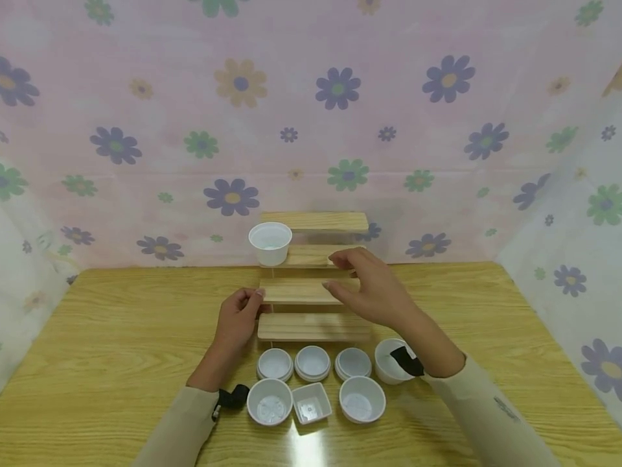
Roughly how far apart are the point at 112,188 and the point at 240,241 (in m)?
0.26

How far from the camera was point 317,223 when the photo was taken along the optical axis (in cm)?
59.2

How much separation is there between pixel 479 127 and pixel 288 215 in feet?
1.16

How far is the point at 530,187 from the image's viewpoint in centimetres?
60.9

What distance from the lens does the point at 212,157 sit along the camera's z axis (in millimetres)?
495

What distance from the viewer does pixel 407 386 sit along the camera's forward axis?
0.58 meters

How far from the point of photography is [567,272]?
59.4 cm

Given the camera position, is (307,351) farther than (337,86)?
Yes

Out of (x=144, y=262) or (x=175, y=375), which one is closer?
(x=175, y=375)

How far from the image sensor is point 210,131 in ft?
1.52

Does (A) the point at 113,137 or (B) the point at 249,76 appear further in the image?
(A) the point at 113,137

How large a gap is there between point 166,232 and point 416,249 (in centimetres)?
54.4

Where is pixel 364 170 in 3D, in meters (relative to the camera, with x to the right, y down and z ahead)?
(0.092, -0.119, 0.537)

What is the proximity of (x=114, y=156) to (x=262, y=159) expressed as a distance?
235mm

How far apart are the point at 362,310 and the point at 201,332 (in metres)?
0.34

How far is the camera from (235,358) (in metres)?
0.49

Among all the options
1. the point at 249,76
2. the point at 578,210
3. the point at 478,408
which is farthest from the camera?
the point at 578,210

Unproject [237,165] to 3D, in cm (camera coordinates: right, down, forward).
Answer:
(-12.2, -12.6, 51.2)

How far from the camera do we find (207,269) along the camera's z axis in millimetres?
718

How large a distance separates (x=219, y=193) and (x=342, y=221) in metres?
0.23

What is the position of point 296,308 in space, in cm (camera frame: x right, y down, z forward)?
(-2.6, 15.2, 56.1)

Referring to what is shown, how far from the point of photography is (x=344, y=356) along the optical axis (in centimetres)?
53.0

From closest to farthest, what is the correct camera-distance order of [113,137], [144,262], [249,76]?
[249,76] < [113,137] < [144,262]
